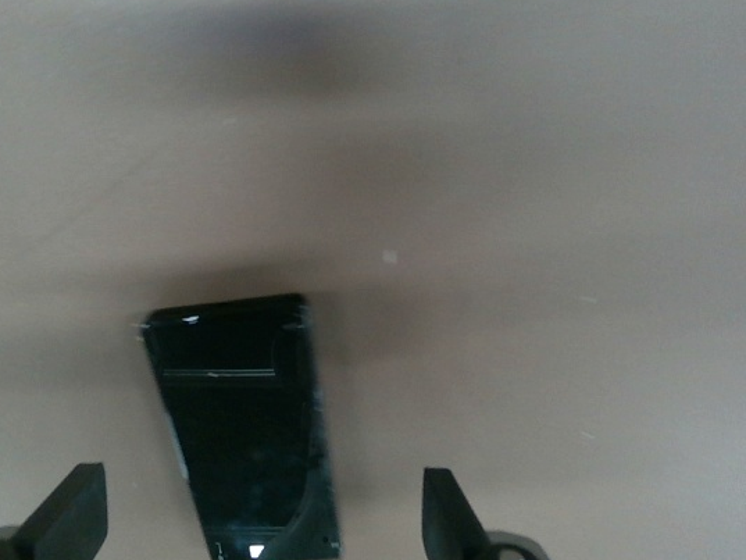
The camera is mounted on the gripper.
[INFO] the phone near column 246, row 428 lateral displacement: Left 15 millimeters
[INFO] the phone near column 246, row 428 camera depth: 249 millimeters
